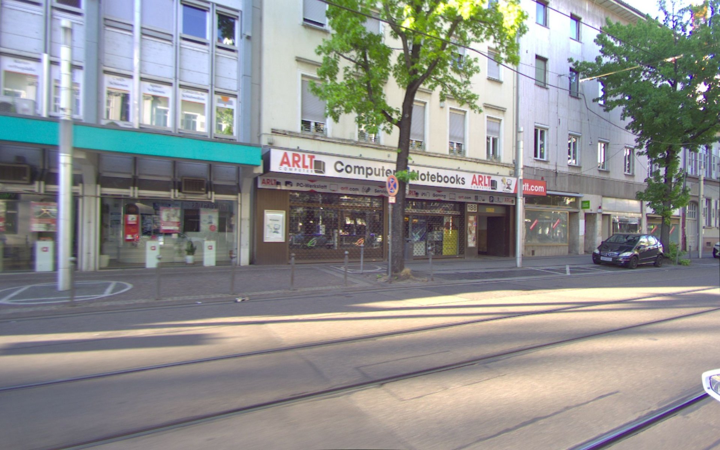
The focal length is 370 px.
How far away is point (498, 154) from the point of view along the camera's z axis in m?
20.2

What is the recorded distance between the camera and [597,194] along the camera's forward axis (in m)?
24.9

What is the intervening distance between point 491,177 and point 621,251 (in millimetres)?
7167

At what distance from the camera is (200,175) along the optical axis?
13.4 meters

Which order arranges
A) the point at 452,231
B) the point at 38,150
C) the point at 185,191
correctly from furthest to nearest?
the point at 452,231
the point at 185,191
the point at 38,150

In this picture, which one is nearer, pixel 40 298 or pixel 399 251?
pixel 40 298

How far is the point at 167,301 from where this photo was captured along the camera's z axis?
8.27m

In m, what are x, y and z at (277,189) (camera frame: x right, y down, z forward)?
(-3.24, -1.38, 14.07)

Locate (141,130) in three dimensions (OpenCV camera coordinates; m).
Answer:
(-7.44, -3.13, 12.40)

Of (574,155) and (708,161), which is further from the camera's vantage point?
(708,161)

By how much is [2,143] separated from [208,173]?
18.1 feet

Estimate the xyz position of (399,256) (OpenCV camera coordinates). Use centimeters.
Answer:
(116, 87, 1173)

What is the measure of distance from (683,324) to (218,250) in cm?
1467

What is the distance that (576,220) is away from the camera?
2376 centimetres

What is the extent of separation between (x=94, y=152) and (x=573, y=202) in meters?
25.1

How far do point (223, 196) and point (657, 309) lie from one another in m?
12.9

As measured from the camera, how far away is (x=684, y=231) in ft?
105

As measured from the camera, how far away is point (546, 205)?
22134 millimetres

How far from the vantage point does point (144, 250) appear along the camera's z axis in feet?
40.7

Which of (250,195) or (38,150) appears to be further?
(250,195)

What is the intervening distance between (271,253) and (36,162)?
749 cm

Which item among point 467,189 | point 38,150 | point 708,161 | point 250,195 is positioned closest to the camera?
point 38,150

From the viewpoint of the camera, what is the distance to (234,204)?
1407 cm
